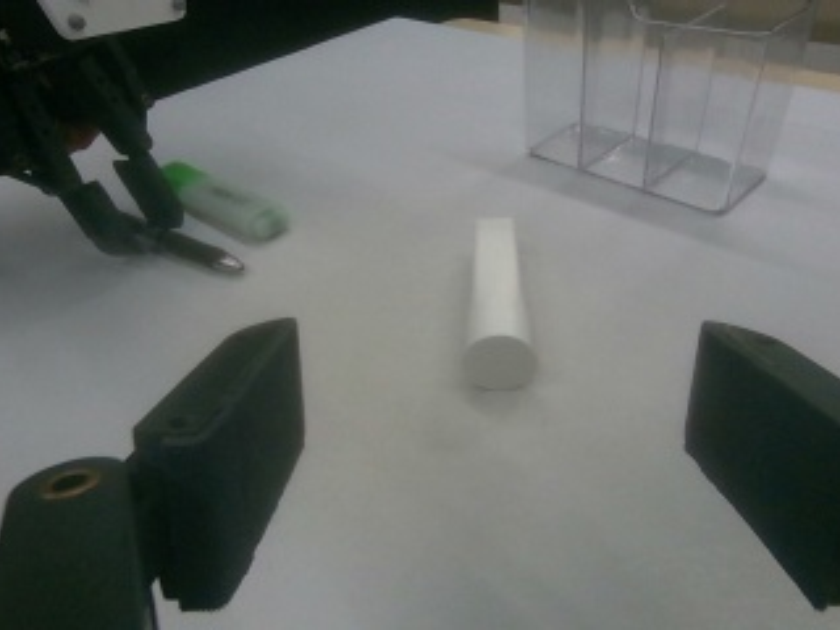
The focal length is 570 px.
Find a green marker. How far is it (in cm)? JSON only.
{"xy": [221, 203], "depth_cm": 32.1}
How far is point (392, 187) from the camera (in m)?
0.340
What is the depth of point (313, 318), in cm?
25.5
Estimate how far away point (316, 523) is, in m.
0.179
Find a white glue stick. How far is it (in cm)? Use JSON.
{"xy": [500, 358], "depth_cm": 20.3}
